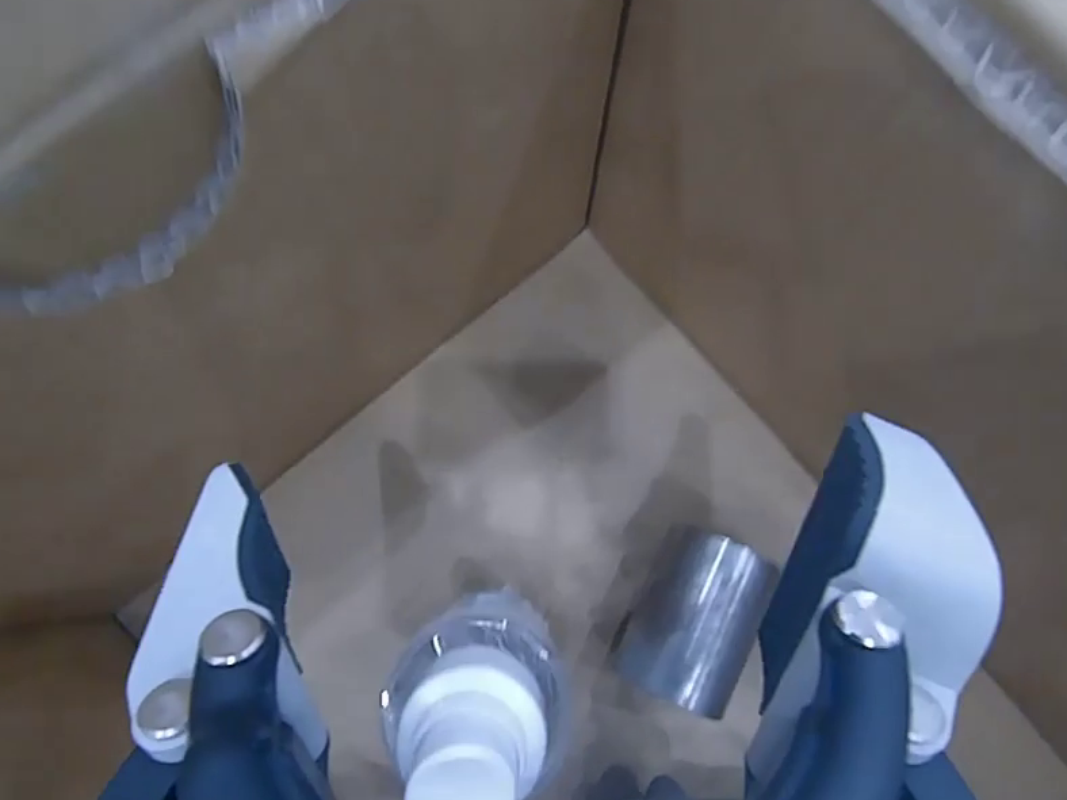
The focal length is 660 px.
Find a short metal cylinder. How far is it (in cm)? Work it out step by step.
Position in the image: (696, 620)
Edge pixels: (659, 698), (727, 535)
Size in the image = sqrt((727 - 659)^2 + (698 - 535)^2) = 177 px
Real size: about 5.1 cm
Distance from the camera = focal length * real size / size in the image = 660 * 5.1 / 177 = 19.0 cm
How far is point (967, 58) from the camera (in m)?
0.094
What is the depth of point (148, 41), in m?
0.085
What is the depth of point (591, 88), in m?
0.162
